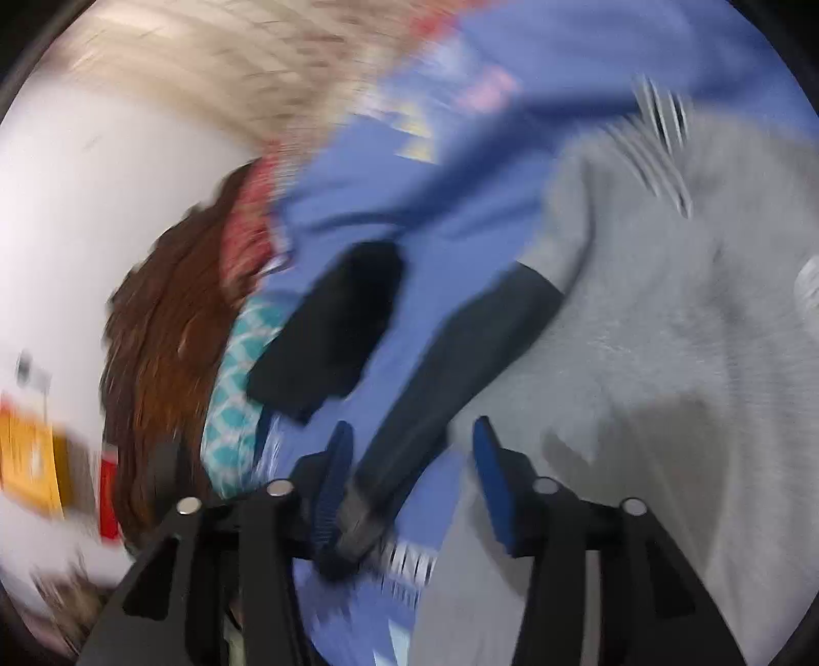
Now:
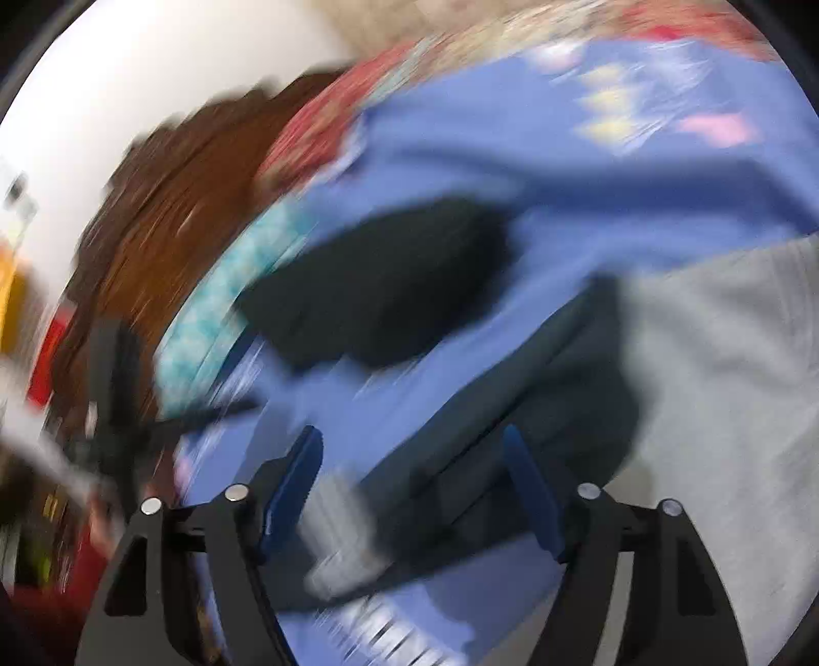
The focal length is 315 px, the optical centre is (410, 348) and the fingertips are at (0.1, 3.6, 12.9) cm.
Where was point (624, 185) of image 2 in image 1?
[451, 176]
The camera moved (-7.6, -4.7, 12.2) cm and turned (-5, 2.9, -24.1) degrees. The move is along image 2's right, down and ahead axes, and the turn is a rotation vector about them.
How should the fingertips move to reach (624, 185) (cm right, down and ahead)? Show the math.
In image 1: (451, 176)
Lens distortion: too large to triangulate
Depth ~ 20.1 cm
Right of the camera ~ 18.9 cm
Down from the camera ~ -14.4 cm
Offset = (right, down, depth) - fingertips = (18.9, -14.4, 20.1) - (0.1, 3.6, 12.9) = (18.8, -18.0, 7.2) cm
If I closed now, would that point be between the fingertips? no
